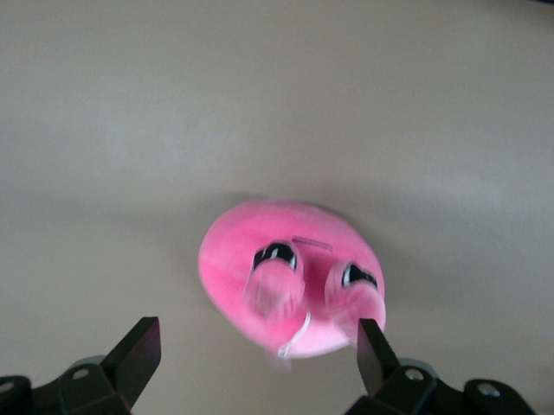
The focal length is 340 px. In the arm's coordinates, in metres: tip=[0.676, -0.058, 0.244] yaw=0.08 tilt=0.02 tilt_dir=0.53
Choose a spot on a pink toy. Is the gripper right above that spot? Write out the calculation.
Pink toy: pixel (287, 270)
Where the gripper would land: (263, 297)
Gap right in the picture ≈ 0.017 m
Gap up in the picture ≈ 0.018 m
Picture right, in the arm's axes = (cos(yaw), sin(yaw)) = (cos(0.08), sin(0.08)) = (0.997, 0.080)
Picture up, in the arm's axes = (-sin(yaw), cos(yaw)) = (-0.080, 0.997)
Move = gap right × picture right + gap up × picture up = 0.017 × (0.997, 0.080) + 0.018 × (-0.080, 0.997) = (0.016, 0.019) m
New position = tip + move = (0.676, -0.058) + (0.016, 0.019) = (0.692, -0.039) m
Distance to move = √(0.016² + 0.019²) = 0.025 m
Lined up (within 0.02 m)? 0.025 ≥ 0.02, so no
